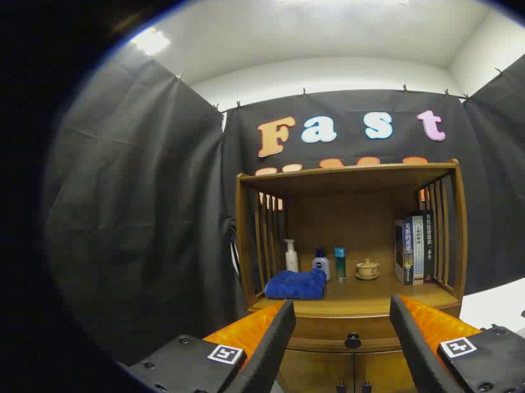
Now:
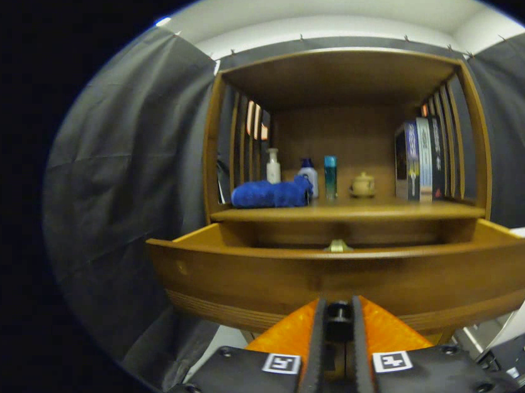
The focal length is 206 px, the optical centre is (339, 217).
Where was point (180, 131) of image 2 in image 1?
[196, 196]
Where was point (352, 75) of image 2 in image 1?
[357, 180]
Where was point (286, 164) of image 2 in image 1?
[301, 250]
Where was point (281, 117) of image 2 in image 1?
[292, 204]
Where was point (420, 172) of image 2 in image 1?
[413, 263]
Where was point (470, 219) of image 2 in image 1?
[448, 307]
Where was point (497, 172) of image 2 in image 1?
[492, 226]
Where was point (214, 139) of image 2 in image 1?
[246, 248]
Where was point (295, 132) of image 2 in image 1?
[306, 217]
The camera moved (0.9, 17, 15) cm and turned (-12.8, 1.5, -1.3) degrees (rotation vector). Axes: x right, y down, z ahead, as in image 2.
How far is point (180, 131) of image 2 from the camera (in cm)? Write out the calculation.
Match in image 1: (196, 196)
Lens distortion: too large to triangulate
Depth by eye ≈ 81.2 cm
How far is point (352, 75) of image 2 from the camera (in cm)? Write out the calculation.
Match in image 1: (357, 180)
Lens distortion: too large to triangulate
Depth by eye ≈ 41.6 cm
